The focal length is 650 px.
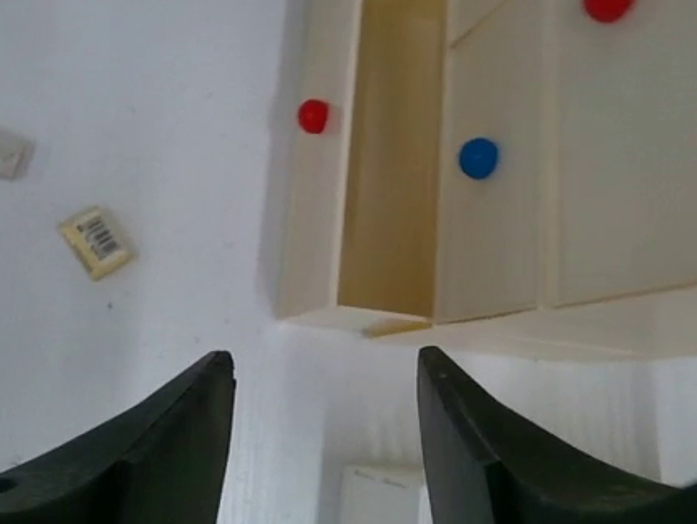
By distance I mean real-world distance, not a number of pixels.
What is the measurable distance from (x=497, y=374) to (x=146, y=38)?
0.299 meters

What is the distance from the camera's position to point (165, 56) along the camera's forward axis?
372 millimetres

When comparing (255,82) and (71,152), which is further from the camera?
(255,82)

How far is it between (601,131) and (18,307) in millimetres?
278

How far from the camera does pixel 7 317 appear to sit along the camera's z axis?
31.5cm

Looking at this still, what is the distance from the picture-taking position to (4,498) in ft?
0.224

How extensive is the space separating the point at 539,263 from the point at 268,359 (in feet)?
0.566

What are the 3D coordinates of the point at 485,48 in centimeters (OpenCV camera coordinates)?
(6.7, -10.4, 31.7)

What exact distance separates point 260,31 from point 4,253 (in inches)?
7.76

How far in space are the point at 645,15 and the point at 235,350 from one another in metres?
0.252

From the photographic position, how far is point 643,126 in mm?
215

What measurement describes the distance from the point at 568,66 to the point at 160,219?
0.723ft

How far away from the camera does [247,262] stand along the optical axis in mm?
370

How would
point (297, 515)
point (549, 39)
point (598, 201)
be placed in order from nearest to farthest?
point (598, 201), point (549, 39), point (297, 515)

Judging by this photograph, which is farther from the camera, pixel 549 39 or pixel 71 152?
pixel 71 152

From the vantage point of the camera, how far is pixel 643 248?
0.207 metres

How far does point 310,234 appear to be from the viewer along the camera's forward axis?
342 mm

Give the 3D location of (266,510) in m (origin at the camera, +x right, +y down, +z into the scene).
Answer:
(-0.045, 0.136, 0.349)

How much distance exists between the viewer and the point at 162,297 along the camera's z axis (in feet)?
1.139

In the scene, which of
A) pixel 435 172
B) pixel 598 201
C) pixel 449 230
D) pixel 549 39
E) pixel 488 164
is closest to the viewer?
pixel 598 201

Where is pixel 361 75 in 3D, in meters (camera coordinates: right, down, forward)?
(0.008, -0.120, 0.420)

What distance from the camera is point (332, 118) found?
0.342 metres

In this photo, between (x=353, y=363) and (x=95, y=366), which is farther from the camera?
(x=353, y=363)
